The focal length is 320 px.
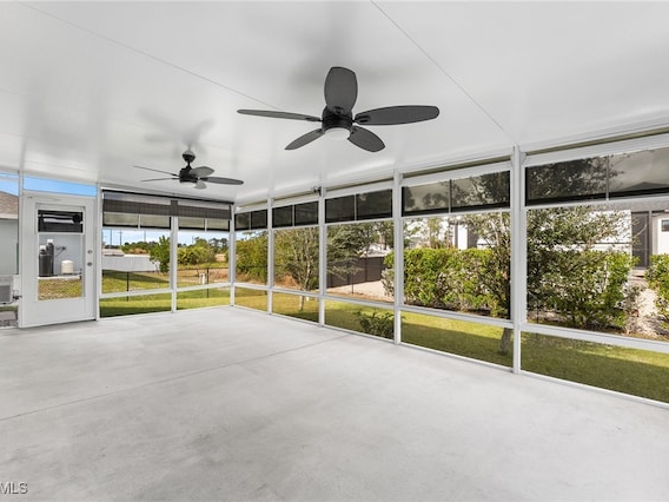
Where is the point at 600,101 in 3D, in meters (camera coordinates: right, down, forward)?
(2.36, -1.33, 2.97)

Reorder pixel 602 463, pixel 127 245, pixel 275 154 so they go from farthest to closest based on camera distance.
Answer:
pixel 127 245 > pixel 275 154 > pixel 602 463

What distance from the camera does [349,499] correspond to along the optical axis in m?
1.86

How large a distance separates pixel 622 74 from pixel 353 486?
3.48 m

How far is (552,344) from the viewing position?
674cm

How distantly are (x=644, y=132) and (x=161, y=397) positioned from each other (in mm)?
5475

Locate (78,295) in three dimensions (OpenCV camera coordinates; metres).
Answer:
(-5.03, 0.87, 6.14)

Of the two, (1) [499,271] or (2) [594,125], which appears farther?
(1) [499,271]

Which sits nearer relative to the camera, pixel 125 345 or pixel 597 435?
pixel 597 435

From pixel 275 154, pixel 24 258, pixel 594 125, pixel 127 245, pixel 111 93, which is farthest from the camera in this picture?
pixel 127 245

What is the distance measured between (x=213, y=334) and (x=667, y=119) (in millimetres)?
6332

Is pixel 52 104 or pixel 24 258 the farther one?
pixel 24 258

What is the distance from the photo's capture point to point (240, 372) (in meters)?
3.72

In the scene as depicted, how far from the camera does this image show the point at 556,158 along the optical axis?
381 centimetres

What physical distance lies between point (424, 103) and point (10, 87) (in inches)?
141

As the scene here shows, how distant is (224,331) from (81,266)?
10.9ft

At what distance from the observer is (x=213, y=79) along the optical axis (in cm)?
256

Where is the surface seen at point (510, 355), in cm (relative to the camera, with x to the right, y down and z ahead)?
(360, 214, 676)

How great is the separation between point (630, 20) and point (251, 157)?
4.03 metres

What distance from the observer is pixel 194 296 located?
9786mm

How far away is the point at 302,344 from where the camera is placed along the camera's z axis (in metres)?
4.94

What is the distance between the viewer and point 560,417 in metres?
2.91

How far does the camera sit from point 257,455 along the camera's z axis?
2.22 m
